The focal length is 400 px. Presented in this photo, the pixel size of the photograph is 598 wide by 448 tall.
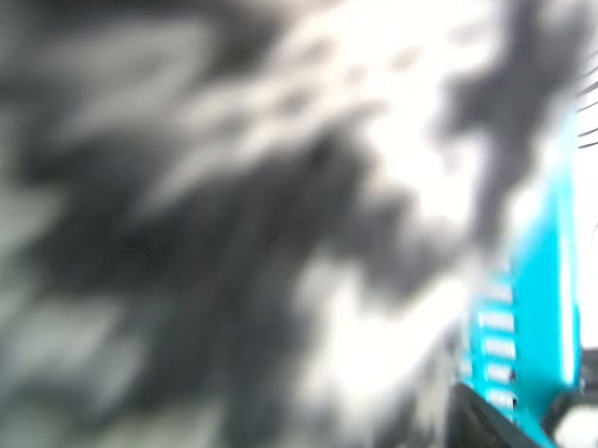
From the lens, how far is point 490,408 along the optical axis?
0.299ft

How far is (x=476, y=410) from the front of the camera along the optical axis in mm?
91

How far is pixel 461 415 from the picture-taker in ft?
0.304

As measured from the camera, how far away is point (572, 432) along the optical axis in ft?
0.481

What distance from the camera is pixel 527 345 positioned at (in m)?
0.146

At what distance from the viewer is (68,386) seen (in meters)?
0.049

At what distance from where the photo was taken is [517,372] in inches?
5.98

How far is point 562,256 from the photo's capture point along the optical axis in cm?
13.4

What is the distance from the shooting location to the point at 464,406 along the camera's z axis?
9.3cm
